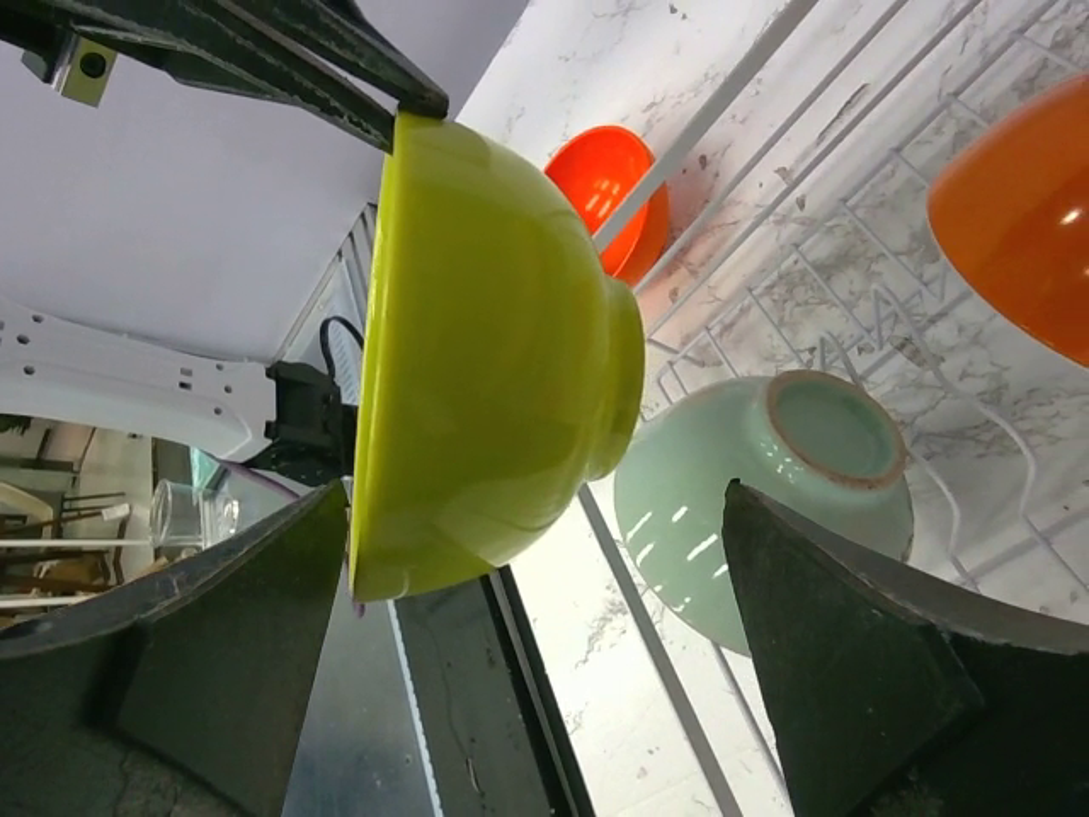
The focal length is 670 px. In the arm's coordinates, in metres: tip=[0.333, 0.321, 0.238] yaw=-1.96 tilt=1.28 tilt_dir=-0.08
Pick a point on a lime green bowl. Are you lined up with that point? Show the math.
Lime green bowl: pixel (504, 353)
Going straight down, the gripper lands at: (889, 549)
Gap right in the image ~ 0.027 m (measured parallel to the ground, though from here the point appears left of the landing spot)
Gap up in the image ~ 0.019 m
Image right, in the arm's axes = (cos(yaw), sin(yaw)) = (cos(-1.96), sin(-1.96)) = (-0.379, -0.925)
Image up, in the arm's axes = (-sin(yaw), cos(yaw)) = (0.925, -0.379)
Move = gap right * image right + gap up * image up = 0.027 * (-0.379, -0.925) + 0.019 * (0.925, -0.379) = (0.007, -0.032) m
Target = tip + move = (0.333, 0.321) + (0.007, -0.032) = (0.340, 0.289) m
Distance to move = sqrt(0.007**2 + (-0.032)**2) = 0.033 m
Lined up (within 0.02 m)? 0.033 >= 0.02, so no
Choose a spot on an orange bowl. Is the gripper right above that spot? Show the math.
Orange bowl: pixel (599, 165)
Going straight down, the gripper lands at: (889, 549)
Gap right in the image ~ -0.123 m
Gap up in the image ~ 0.244 m
Image right, in the arm's axes = (cos(yaw), sin(yaw)) = (cos(-1.96), sin(-1.96)) = (-0.379, -0.925)
Image up, in the arm's axes = (-sin(yaw), cos(yaw)) = (0.925, -0.379)
Move = gap right * image right + gap up * image up = -0.123 * (-0.379, -0.925) + 0.244 * (0.925, -0.379) = (0.272, 0.021) m
Target = tip + move = (0.333, 0.321) + (0.272, 0.021) = (0.605, 0.342) m
Distance to move = sqrt(0.272**2 + 0.021**2) = 0.273 m
Lined up (within 0.02 m)? 0.273 >= 0.02, so no
